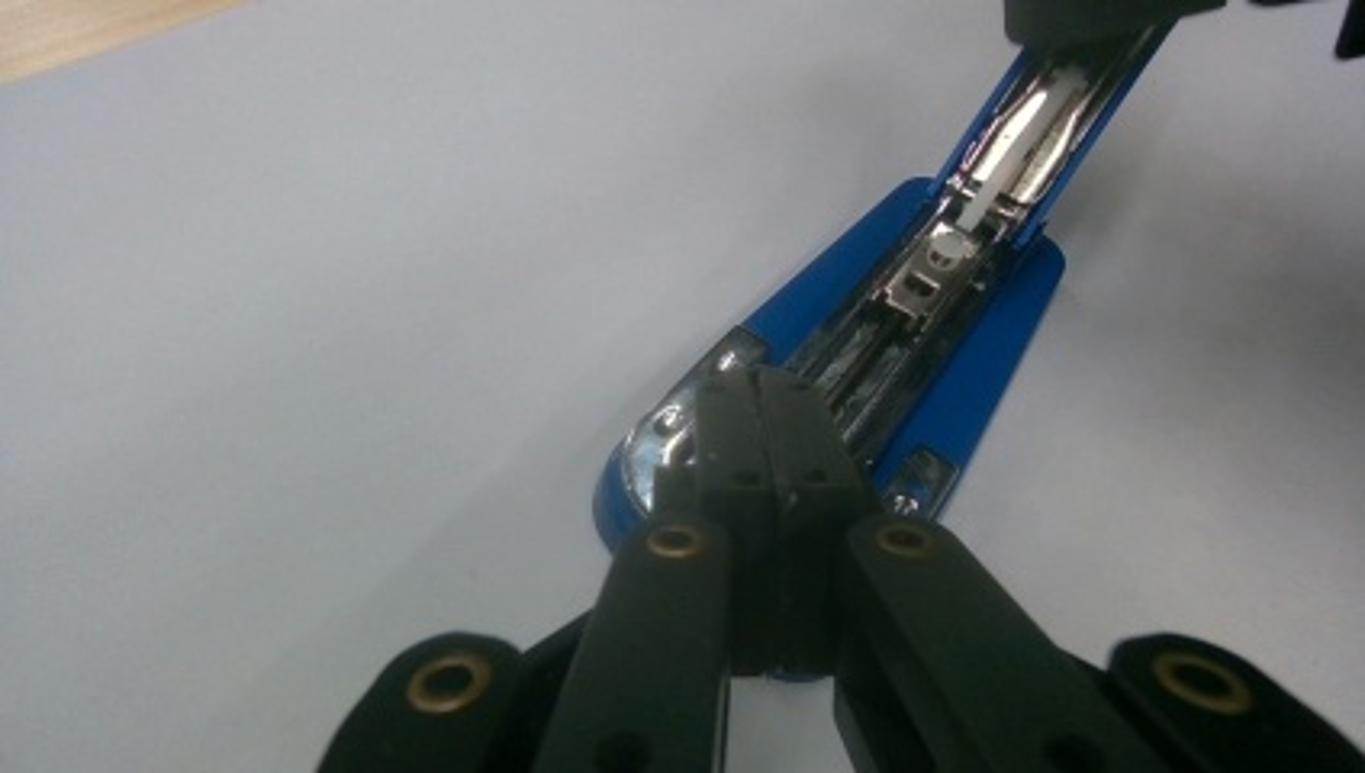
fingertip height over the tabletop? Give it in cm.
3.2 centimeters.
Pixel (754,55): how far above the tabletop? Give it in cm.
0.0 centimeters.
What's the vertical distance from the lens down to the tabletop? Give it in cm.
12.8 centimeters.
